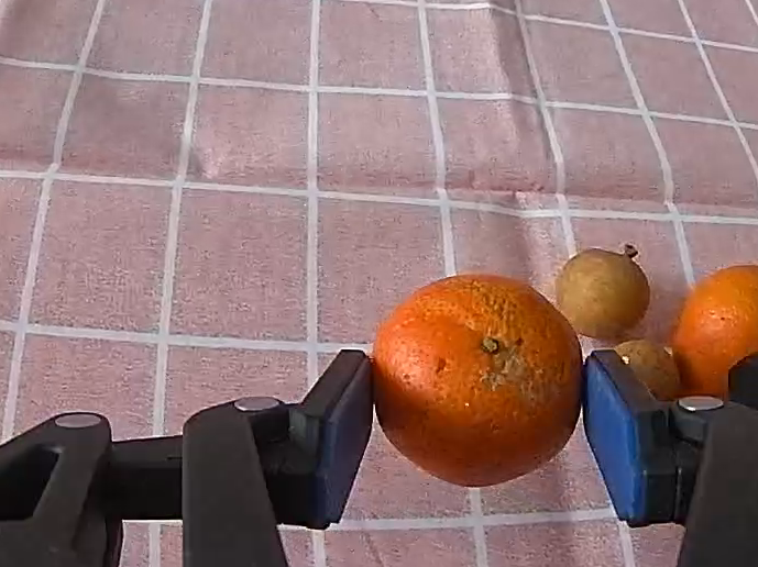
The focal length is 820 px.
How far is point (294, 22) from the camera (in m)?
0.276
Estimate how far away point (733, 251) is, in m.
0.262
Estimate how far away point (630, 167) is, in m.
0.271
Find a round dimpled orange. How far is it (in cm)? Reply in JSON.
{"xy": [478, 379], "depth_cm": 13.7}
